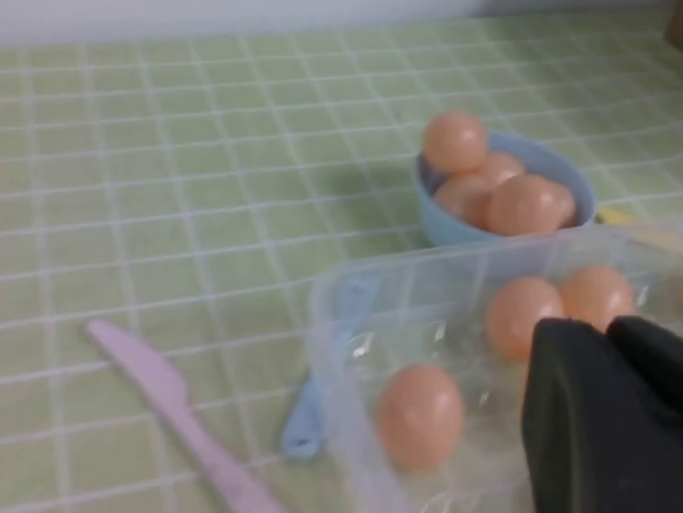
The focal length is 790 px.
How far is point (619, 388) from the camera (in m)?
0.09
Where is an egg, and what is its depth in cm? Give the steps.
Location: (418, 413)
Opposite edges: (419, 365), (419, 470)
Apparent size = 470 − 365 = 105 px
Physical size ≈ 5.3 cm
Distance = focal length × physical size ÷ apparent size = 790 × 5.3 ÷ 105 = 39.9 cm
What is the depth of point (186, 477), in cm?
41.4
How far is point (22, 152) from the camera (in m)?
0.62
